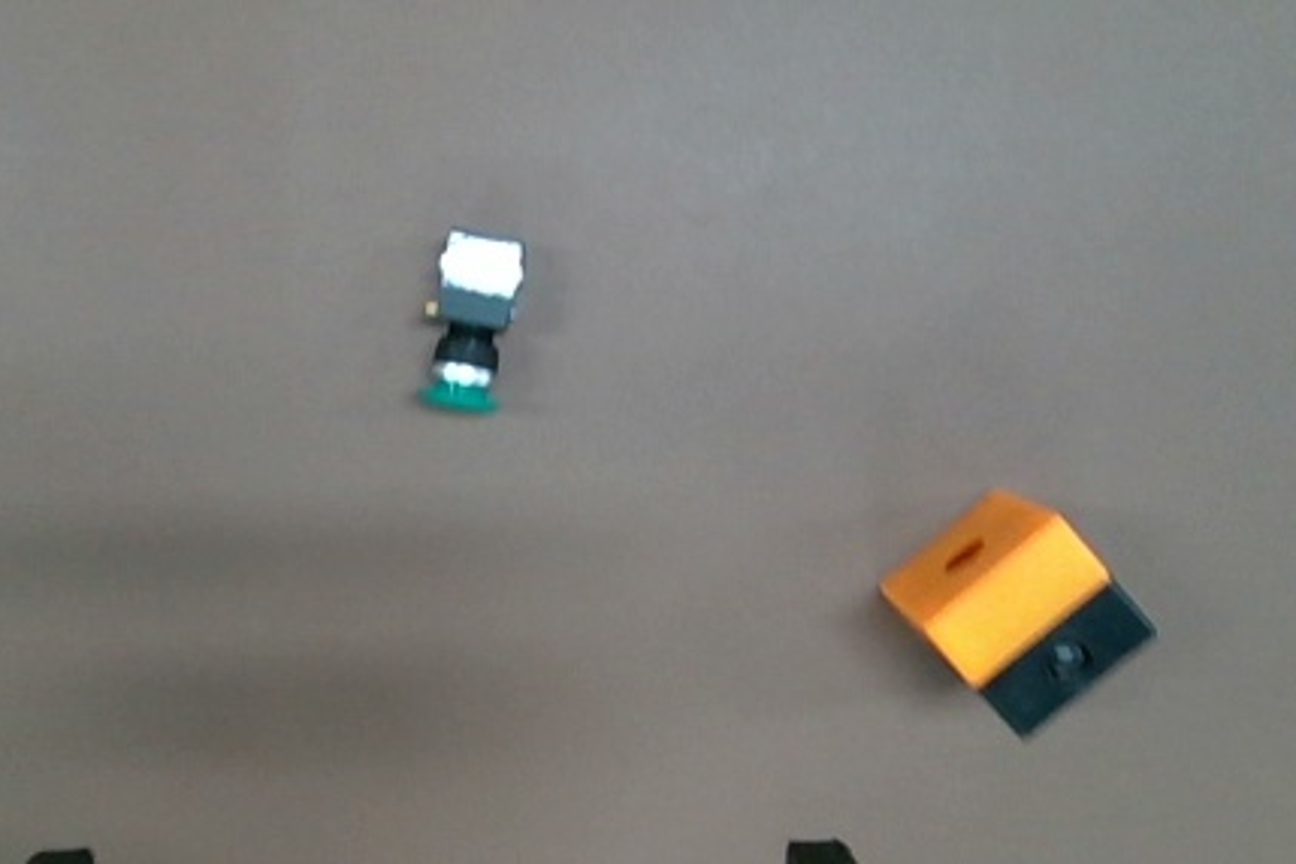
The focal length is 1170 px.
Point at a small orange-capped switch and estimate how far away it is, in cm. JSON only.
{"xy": [1007, 593], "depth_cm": 47.4}
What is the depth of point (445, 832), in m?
0.575
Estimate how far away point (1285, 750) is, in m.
0.553
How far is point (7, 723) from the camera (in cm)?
57.7
